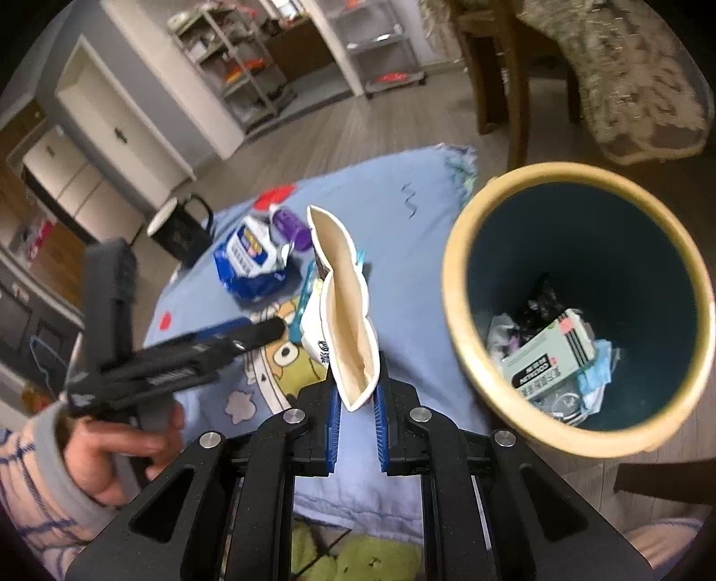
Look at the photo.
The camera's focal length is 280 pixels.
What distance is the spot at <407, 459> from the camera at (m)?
0.064 m

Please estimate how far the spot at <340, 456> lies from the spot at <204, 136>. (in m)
2.329 m

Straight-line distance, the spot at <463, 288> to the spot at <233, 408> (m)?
0.249 m

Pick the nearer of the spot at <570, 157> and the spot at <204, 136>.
the spot at <570, 157>

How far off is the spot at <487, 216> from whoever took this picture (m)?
0.219 m

